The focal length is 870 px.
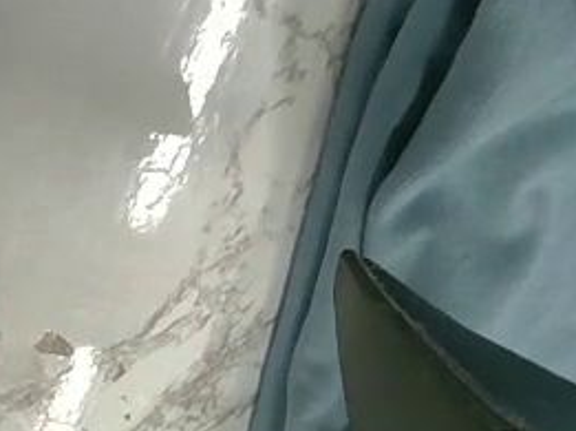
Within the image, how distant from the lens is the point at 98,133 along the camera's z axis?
0.144 m

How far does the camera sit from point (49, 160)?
0.141 metres

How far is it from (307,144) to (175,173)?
0.098 feet

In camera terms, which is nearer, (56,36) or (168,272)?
(56,36)

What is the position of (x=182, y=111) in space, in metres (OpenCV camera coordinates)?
(-0.019, -0.018, 0.151)

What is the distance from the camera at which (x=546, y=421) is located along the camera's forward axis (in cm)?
8.4

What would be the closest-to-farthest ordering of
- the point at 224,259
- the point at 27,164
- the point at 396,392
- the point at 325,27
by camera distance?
the point at 396,392
the point at 27,164
the point at 325,27
the point at 224,259

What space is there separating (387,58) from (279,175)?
1.24 inches

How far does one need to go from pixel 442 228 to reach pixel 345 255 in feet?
0.099

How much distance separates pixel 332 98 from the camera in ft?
0.561

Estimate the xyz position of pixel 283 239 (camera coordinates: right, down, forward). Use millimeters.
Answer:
(-1, 5, 187)

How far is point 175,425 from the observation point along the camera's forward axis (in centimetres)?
20.4

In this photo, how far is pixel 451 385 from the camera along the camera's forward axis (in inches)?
3.67

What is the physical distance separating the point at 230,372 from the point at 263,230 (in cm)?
4.1

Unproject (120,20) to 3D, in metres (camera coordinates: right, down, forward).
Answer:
(-0.027, -0.031, 0.134)

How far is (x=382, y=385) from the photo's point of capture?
0.121 metres

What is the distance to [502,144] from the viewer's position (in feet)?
0.537

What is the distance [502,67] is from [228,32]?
0.148 ft

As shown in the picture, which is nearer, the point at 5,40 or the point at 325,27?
the point at 5,40

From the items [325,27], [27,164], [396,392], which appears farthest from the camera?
[325,27]

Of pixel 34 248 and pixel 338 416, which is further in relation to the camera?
pixel 338 416

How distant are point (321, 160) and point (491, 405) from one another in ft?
0.314

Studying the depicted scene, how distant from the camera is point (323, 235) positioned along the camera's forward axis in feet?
0.608
